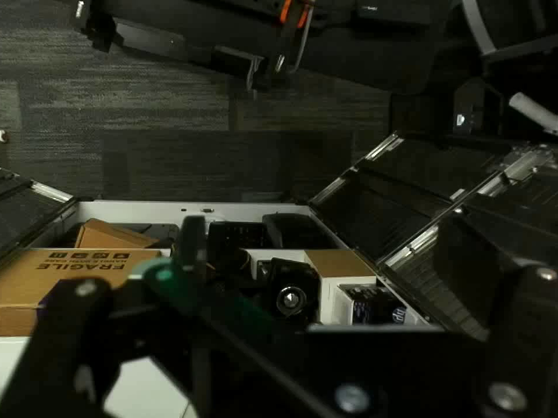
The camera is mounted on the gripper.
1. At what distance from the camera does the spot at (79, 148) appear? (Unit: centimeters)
163.2 centimeters
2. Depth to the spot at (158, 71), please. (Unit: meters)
1.617 meters
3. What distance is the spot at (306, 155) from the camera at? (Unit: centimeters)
179.0 centimeters
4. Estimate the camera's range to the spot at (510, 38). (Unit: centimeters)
126.4 centimeters
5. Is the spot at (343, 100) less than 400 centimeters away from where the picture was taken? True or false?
true
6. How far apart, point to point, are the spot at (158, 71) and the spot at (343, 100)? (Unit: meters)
0.748 meters
